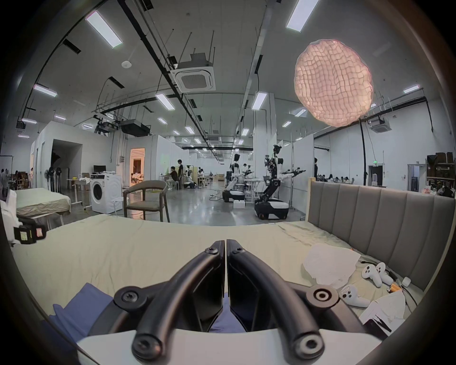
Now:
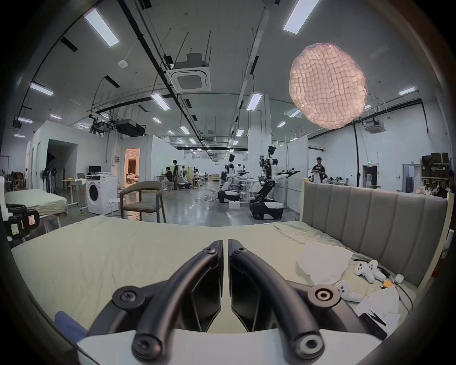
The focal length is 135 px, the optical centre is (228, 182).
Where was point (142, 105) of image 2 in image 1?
[147, 106]
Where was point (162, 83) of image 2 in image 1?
[166, 83]
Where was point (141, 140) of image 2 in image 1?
[146, 140]
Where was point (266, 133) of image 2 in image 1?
[271, 132]
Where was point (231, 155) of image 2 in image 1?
[237, 155]
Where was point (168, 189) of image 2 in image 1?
[172, 188]
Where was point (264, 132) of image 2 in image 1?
[269, 131]
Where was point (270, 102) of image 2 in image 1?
[275, 101]
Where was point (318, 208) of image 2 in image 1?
[324, 208]
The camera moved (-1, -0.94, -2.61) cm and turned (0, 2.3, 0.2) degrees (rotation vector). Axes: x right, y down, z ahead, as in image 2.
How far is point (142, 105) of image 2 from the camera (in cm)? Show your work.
Match in image 1: (147, 106)
Lens distortion: too large to triangulate
Depth: about 565.0 cm
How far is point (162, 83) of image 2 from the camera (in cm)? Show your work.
Match in image 1: (166, 83)
Lens distortion: too large to triangulate
Depth: about 419.7 cm
